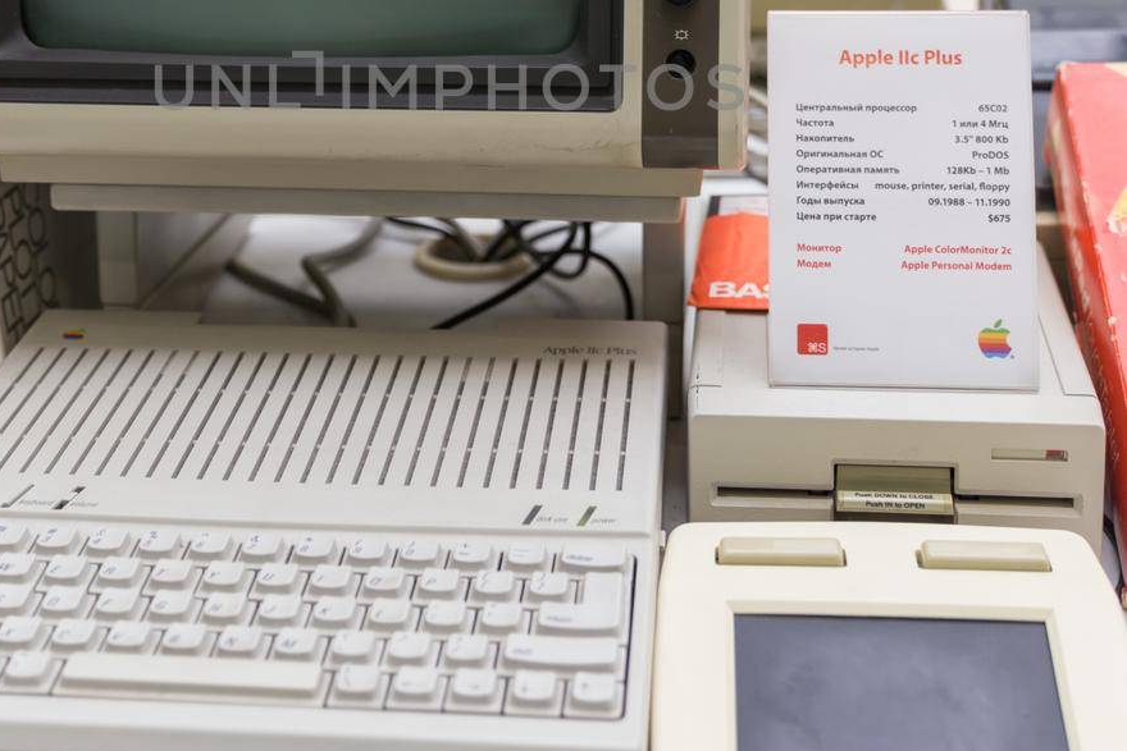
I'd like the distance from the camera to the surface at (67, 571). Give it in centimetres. 103.6
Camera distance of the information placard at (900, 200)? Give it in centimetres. 110.0
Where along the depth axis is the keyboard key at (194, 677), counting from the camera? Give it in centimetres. 98.6
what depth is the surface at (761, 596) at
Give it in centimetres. 102.2
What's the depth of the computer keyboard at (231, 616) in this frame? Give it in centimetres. 101.3
